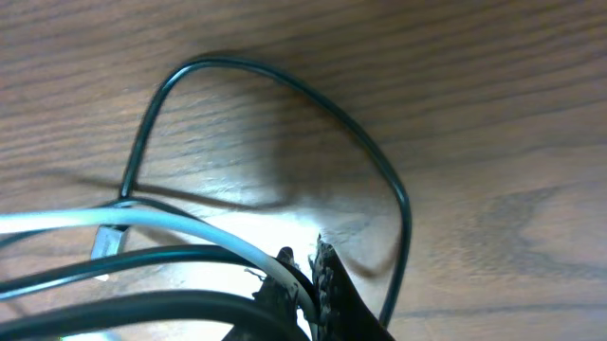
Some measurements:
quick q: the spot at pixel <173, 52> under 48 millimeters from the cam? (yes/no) no
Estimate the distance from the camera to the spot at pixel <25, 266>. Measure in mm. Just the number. 141
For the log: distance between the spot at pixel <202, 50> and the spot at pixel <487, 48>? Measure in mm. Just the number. 108
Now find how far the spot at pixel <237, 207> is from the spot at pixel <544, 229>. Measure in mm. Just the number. 129
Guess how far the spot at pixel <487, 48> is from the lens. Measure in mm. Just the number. 115
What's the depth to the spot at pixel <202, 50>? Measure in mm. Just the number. 119
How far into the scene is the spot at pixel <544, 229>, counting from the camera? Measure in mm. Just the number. 127
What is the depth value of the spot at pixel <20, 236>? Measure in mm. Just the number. 138
